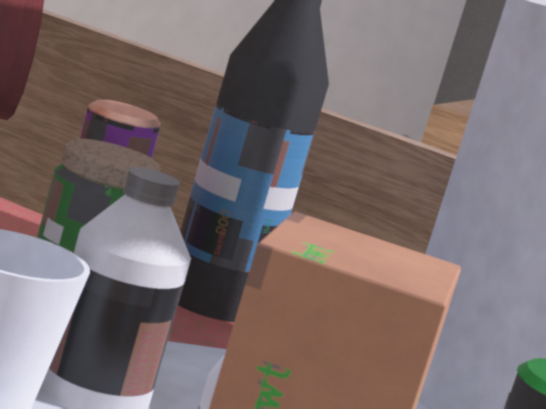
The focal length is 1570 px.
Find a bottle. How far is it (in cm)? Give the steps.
Position in the image: (123, 300)
Edge pixels: (85, 282), (177, 307)
Apparent span = √((177 − 85)² + (307 − 282)²) = 95 px
Actual span ≈ 5.6 cm
Distance = focal length × actual span / apparent span = 1570 × 5.6 / 95 = 92.5 cm
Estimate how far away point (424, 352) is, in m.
0.57
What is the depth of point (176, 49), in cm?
427.6
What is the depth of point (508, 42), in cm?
106.2
